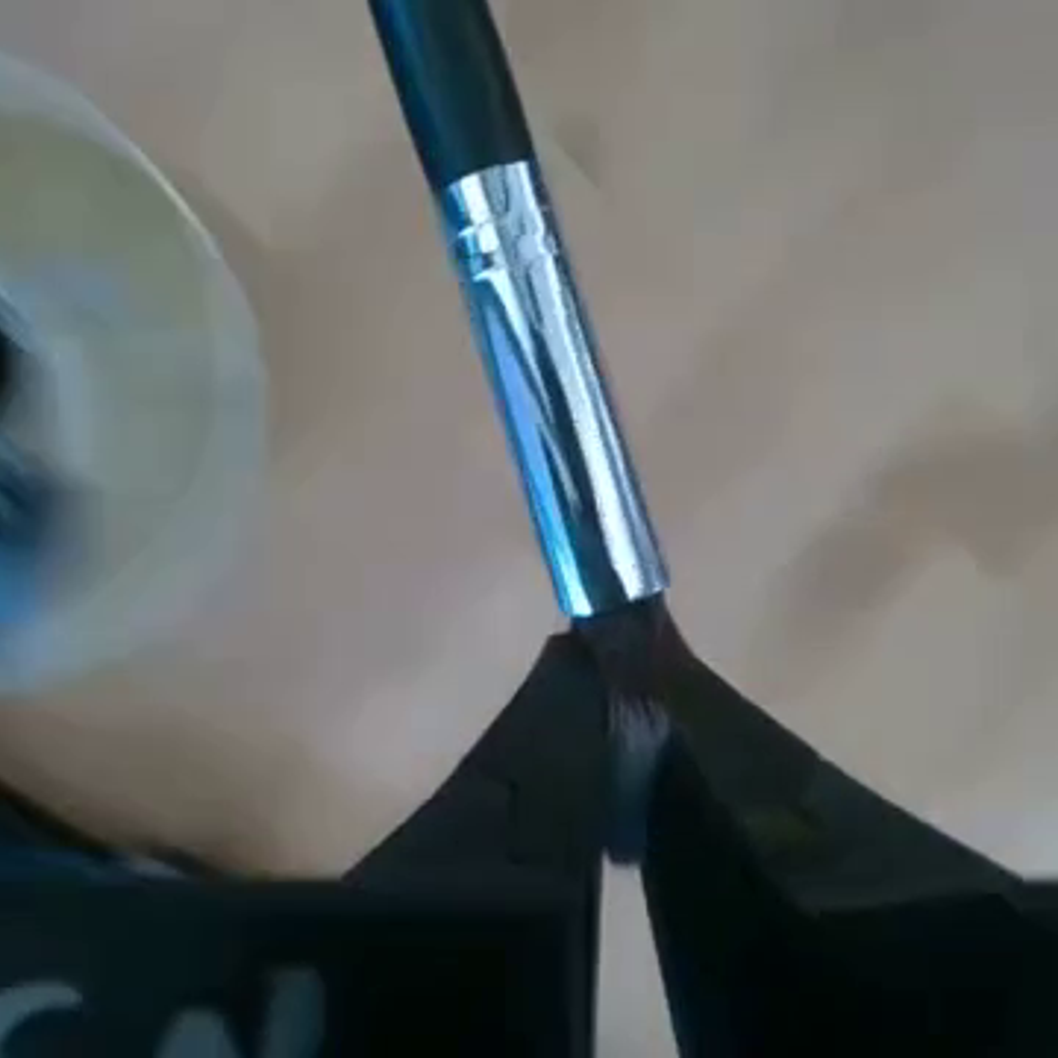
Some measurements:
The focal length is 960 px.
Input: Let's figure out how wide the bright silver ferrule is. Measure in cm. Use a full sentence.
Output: The breadth of the bright silver ferrule is about 1.0 cm.
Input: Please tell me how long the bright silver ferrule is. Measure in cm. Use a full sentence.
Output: A ruler laid along the bright silver ferrule would read about 4.5 cm.
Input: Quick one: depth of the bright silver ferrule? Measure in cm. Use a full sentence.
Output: The bright silver ferrule has a depth from the camera of 9.5 cm.
